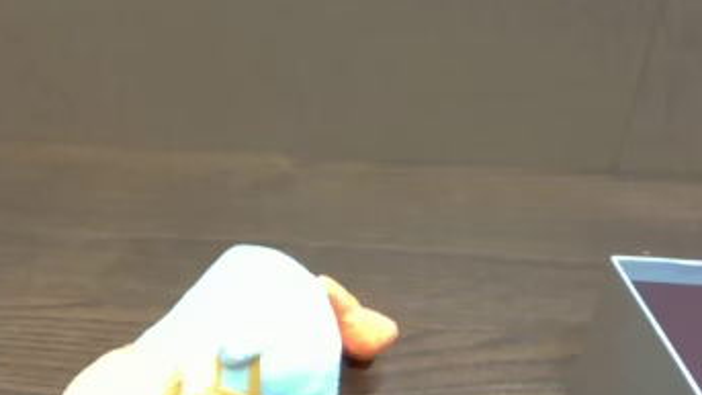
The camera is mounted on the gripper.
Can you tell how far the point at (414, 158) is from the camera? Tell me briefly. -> Seen from the camera, the point at (414, 158) lies at a depth of 0.619m.
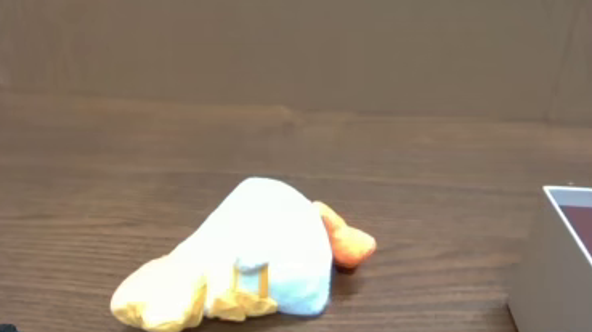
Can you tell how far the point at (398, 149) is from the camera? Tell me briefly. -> Seen from the camera, the point at (398, 149) lies at a depth of 0.536m.
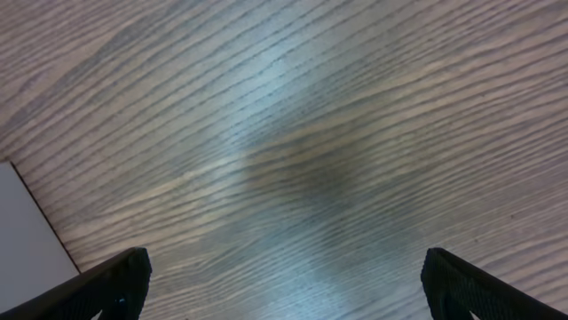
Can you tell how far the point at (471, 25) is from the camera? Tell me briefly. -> Seen from the camera, the point at (471, 25) lies at a depth of 0.206m.
